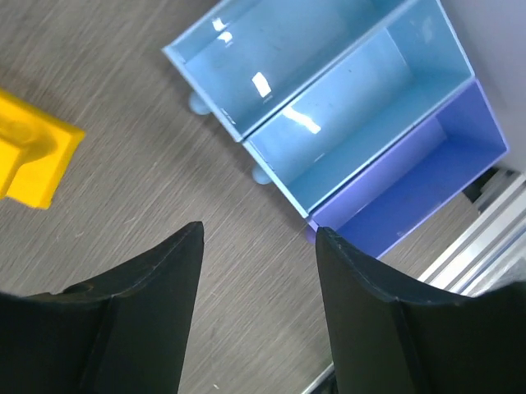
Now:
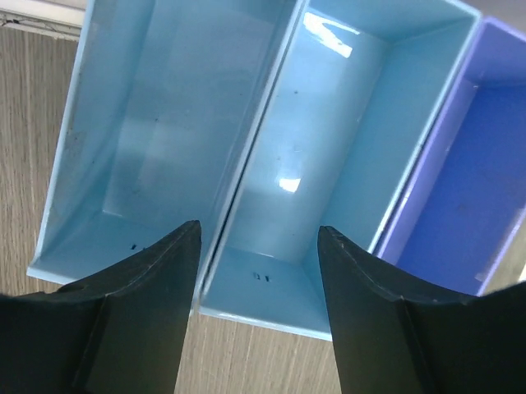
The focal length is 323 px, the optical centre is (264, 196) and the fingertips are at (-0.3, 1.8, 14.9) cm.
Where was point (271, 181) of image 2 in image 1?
[303, 117]
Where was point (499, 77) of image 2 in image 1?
[458, 133]
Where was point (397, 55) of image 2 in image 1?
[417, 86]
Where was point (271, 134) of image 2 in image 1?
[321, 87]
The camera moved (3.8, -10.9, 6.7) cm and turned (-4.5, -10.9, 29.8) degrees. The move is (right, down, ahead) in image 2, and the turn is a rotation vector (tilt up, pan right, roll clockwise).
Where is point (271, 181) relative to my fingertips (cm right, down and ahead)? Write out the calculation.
In image 1: (303, 117)
Lens distortion: small
With the camera's turn undone = (303, 117) rotated by (4.5, 10.9, -29.8) degrees = (312, 62)
Parallax in y = 62 - 181 = -119 px
Pixels from centre = 62 - 196 = -134 px
Depth = (focal length * move down - pixels from centre * move ahead) / parallax = (323 * (-10.9) - (-134) * 6.7) / (-119) = (-3520.7 - (-897.8)) / (-119) = -2622.9 / (-119) = 22.0 cm
Right of the camera = (x - centre x) * depth / focal length = (271 - 264) * 22.0 / 323 = 0.5 cm
Down from the camera = (y - centre y) * depth / focal length = (181 - 196) * 22.0 / 323 = -1.0 cm
From the fingertips = (right, down, depth) - fingertips = (0.5, -1.0, 22.0) - (-0.3, 1.8, 14.9) = (0.8, -2.8, 7.1) cm
Between the fingers? no
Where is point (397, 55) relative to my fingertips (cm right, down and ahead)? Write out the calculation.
In image 1: (417, 86)
Lens distortion: small
With the camera's turn undone = (417, 86) rotated by (4.5, 10.9, -29.8) degrees = (409, -43)
Parallax in y = -43 - 55 = -98 px
Pixels from centre = -43 - 196 = -239 px
Depth = (focal length * move down - pixels from centre * move ahead) / parallax = (323 * (-10.9) - (-239) * 6.7) / (-98) = (-3520.7 - (-1601.3)) / (-98) = -1919.4 / (-98) = 19.6 cm
Right of the camera: about 8.2 cm
Down from the camera: about -8.7 cm
From the fingertips = (right, down, depth) - fingertips = (8.2, -8.7, 19.6) - (-0.3, 1.8, 14.9) = (8.5, -10.5, 4.7) cm
Between the fingers? no
